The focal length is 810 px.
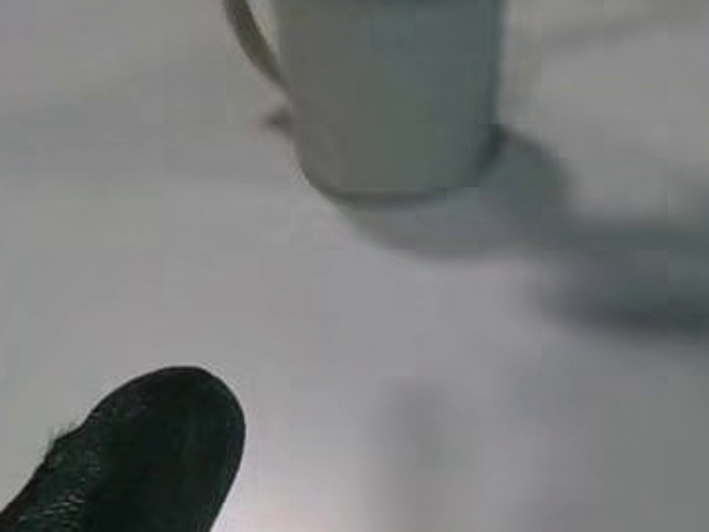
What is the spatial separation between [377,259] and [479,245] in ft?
0.121

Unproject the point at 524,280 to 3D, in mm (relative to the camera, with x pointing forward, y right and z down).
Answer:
(271, 58, 5)

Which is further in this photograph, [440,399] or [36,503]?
[440,399]

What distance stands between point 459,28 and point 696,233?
0.363 feet

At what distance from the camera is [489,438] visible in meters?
0.225

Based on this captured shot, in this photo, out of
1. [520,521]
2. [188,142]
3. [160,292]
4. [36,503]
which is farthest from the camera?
[188,142]

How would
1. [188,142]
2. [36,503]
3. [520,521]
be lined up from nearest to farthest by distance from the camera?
[36,503] < [520,521] < [188,142]

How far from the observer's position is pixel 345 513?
21.1 centimetres

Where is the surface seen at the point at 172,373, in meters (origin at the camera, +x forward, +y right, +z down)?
(0.090, -0.020, 0.012)

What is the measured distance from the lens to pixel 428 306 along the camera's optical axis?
26.4 cm

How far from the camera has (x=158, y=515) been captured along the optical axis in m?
0.075

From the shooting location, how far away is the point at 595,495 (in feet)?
0.684

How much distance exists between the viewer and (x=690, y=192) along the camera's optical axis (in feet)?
0.974

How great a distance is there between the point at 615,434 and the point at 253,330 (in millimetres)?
118

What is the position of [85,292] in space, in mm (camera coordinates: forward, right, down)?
(276, -90, 10)

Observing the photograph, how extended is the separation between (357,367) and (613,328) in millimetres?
84

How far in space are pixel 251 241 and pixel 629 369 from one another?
0.137m

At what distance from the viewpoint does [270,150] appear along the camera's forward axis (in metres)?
0.324

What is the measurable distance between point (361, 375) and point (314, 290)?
0.130ft

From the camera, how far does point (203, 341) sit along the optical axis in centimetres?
25.8

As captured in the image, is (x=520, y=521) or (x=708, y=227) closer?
(x=520, y=521)

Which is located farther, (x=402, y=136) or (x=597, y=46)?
(x=597, y=46)

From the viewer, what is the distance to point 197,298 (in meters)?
0.271
